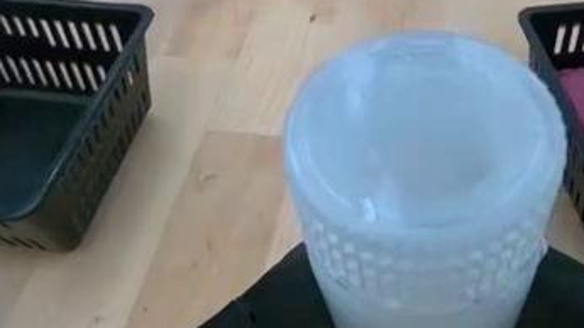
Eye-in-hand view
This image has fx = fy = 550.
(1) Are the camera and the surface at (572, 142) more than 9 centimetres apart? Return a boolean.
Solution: True
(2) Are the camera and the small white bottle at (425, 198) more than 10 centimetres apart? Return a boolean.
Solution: False
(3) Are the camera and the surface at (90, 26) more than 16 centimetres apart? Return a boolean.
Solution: True
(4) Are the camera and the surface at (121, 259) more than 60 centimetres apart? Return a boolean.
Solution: False
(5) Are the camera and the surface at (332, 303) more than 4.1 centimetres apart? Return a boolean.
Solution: True
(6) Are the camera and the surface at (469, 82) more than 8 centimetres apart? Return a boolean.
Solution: False
